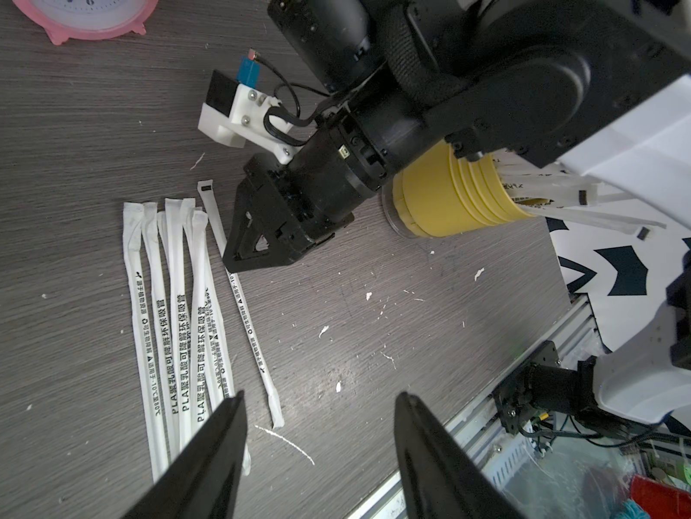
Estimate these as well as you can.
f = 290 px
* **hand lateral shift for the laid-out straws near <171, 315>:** left by 4.9 in
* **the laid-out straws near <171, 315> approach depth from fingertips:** 5.4 in
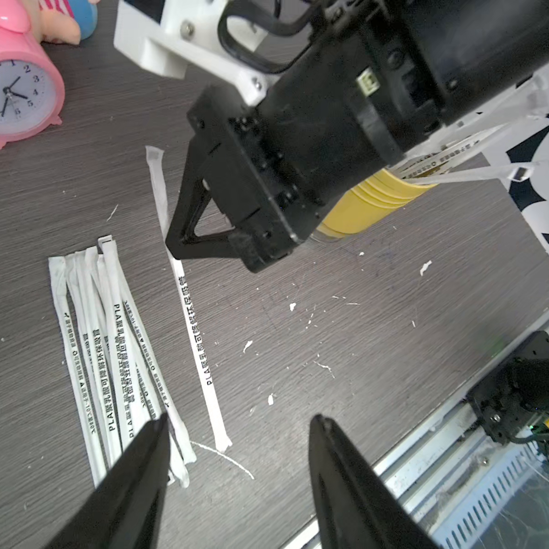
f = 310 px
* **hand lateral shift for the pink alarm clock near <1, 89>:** left by 8.9 in
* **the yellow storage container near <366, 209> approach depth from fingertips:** 10.1 in
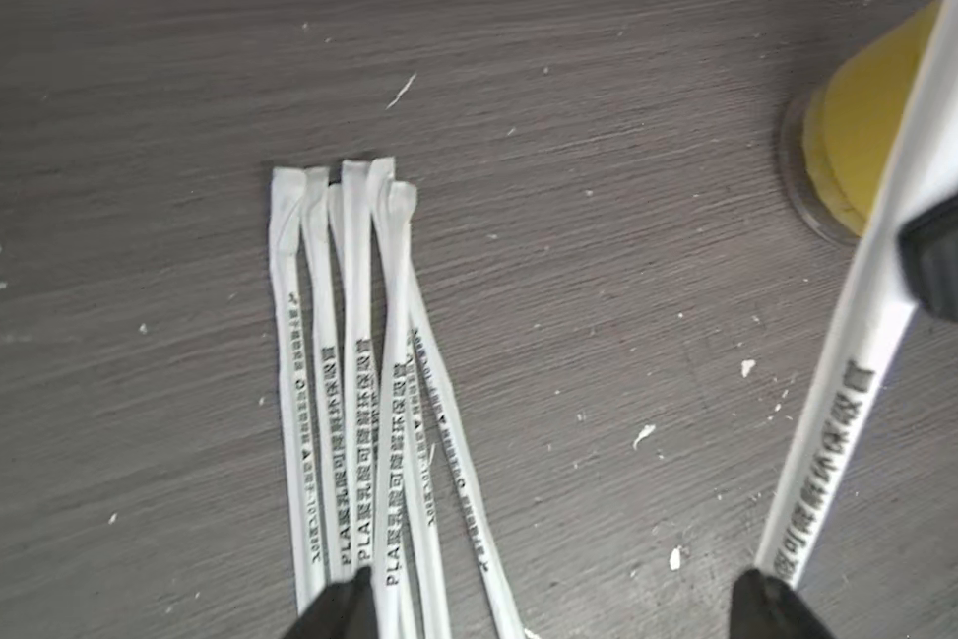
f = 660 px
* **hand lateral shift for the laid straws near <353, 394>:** left by 3.4 in
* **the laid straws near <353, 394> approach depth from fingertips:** 7.0 in
